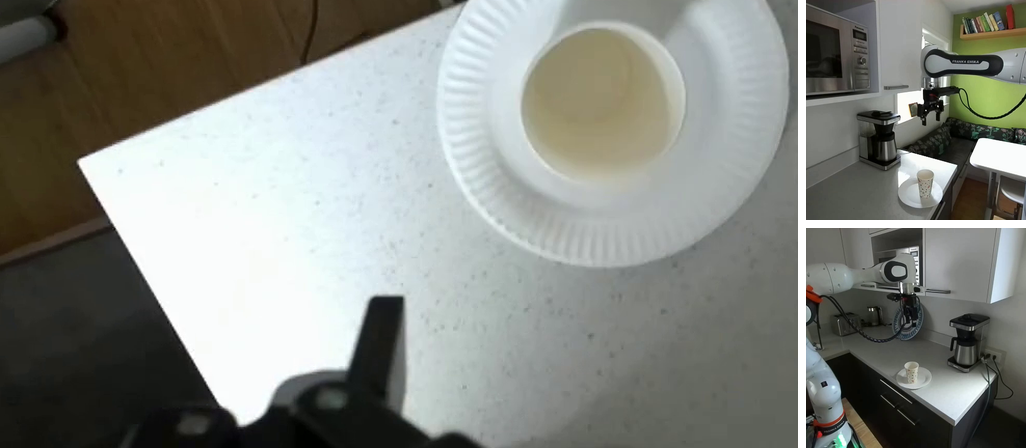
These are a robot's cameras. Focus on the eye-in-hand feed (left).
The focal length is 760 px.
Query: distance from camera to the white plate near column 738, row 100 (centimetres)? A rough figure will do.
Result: 48 centimetres
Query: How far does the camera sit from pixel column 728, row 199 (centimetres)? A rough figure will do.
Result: 51 centimetres
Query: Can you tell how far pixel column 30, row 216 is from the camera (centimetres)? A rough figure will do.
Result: 160 centimetres
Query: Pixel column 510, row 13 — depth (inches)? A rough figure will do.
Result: 19 inches
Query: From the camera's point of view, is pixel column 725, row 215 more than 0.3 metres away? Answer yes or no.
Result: Yes
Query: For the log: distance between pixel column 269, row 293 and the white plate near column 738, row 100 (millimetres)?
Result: 361 millimetres
